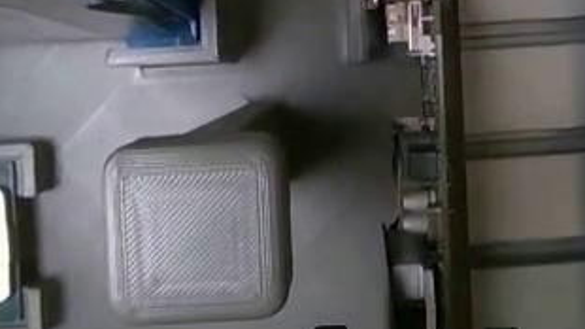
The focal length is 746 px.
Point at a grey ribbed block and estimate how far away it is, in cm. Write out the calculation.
Location: (196, 225)
Endpoints: (194, 133), (202, 321)
Span in the image = √((202 - 194)² + (321 - 133)²) = 188 px
Actual span ≈ 2.9 cm
Distance = focal length · actual span / span in the image = 746 · 2.9 / 188 = 11.5 cm
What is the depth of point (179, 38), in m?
0.223
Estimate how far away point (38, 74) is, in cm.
24.8
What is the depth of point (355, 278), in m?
0.254
